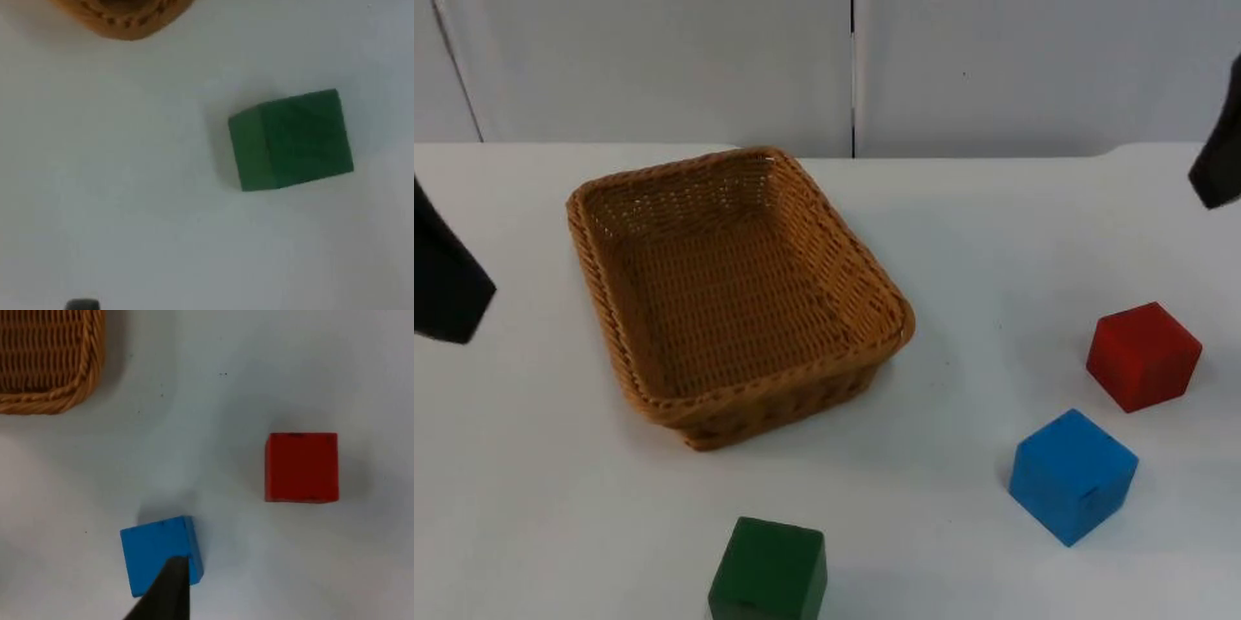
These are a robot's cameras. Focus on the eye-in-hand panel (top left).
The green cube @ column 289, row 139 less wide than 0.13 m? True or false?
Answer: True
